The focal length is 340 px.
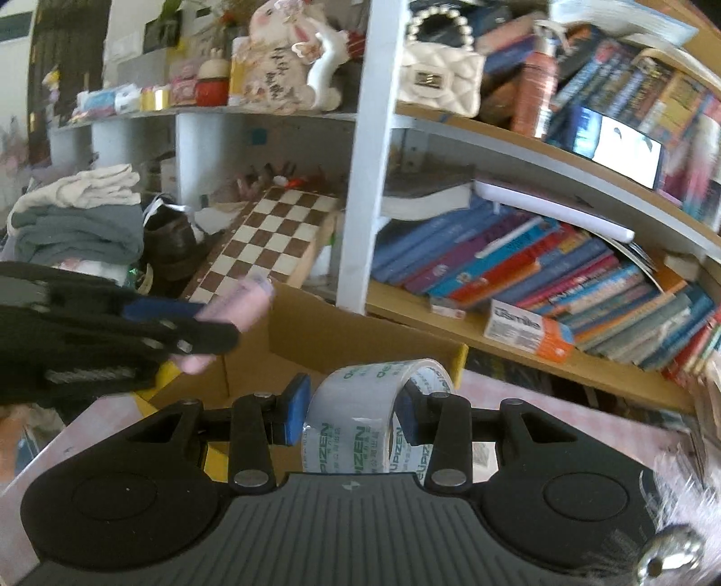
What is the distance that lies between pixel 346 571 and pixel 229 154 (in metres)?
0.830

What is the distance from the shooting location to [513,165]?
1.786 ft

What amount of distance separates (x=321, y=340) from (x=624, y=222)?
0.598 metres

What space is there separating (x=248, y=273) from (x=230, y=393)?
17.2cm

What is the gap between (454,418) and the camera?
0.275ft

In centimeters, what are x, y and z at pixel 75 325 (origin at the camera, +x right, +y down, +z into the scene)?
(-10.2, 0.9, 9.4)

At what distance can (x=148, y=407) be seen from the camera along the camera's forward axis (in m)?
0.225

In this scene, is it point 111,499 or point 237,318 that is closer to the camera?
point 111,499

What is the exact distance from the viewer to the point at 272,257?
47.3 cm

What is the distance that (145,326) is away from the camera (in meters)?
0.124

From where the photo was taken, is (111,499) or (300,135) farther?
(300,135)

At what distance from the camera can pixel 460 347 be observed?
1.092ft

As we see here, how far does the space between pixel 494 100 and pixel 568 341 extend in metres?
0.367

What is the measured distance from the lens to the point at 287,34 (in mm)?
336

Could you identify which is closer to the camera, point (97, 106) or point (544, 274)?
point (544, 274)

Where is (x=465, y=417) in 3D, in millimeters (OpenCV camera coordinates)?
(31, 31, 83)

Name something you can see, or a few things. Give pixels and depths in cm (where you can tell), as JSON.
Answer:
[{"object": "pink knife", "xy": [244, 307], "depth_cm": 19.4}, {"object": "pink tablecloth", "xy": [541, 406]}, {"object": "orange-and-white toothpaste box", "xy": [527, 327], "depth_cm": 45.2}]

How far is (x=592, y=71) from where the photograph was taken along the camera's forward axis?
0.287 metres
